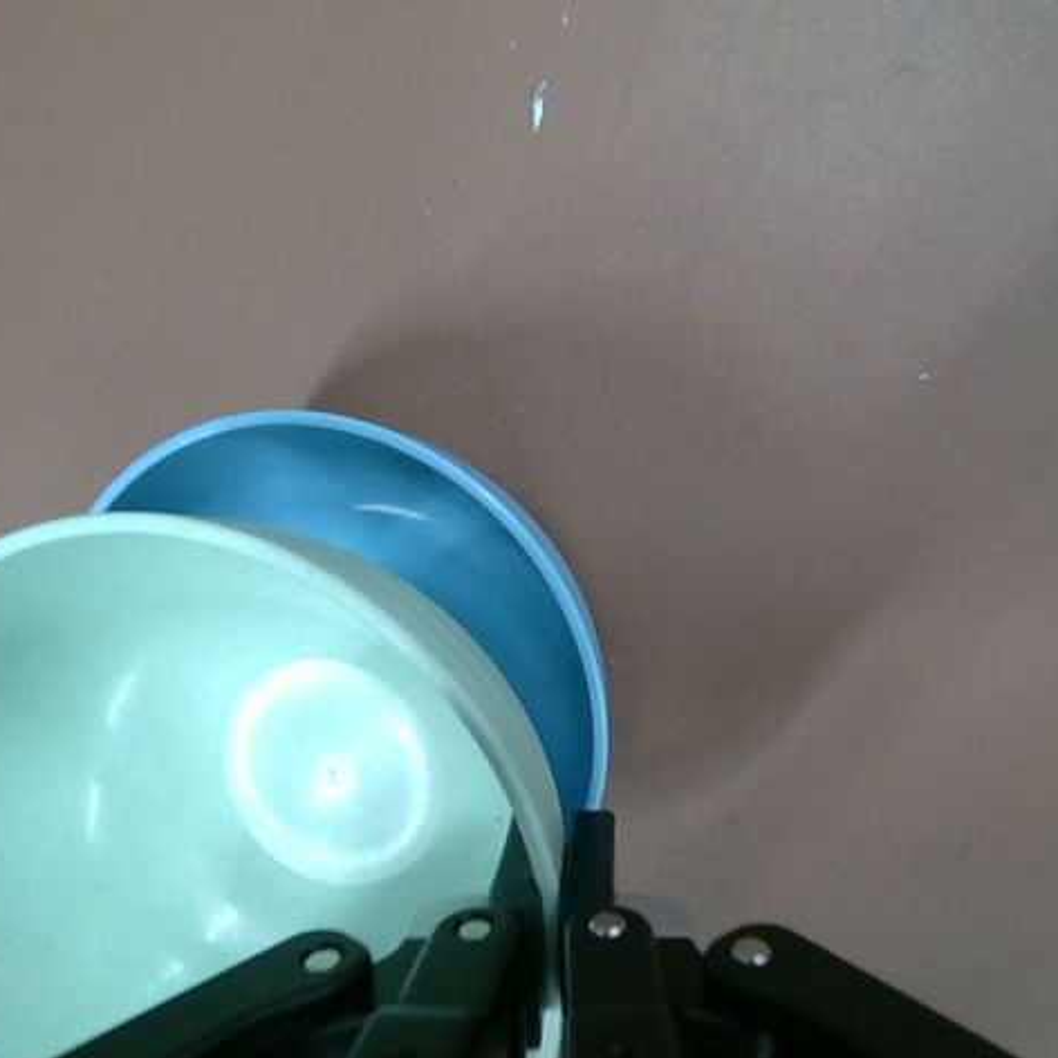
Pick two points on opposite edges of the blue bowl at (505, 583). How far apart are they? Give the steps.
Actual span ~ 11.7 cm
Opposite edges: (192, 430), (606, 702)
Apparent span = sqrt((606 - 192)**2 + (702 - 430)**2) = 495 px
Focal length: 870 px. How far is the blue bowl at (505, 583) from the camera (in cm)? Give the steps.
Depth = focal length * actual span / apparent span = 870 * 11.7 / 495 = 20.6 cm
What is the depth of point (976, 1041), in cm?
9.2
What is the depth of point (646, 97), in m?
0.204
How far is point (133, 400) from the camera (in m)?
0.238
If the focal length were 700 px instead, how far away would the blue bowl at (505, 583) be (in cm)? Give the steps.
Depth = focal length * actual span / apparent span = 700 * 11.7 / 495 = 16.5 cm
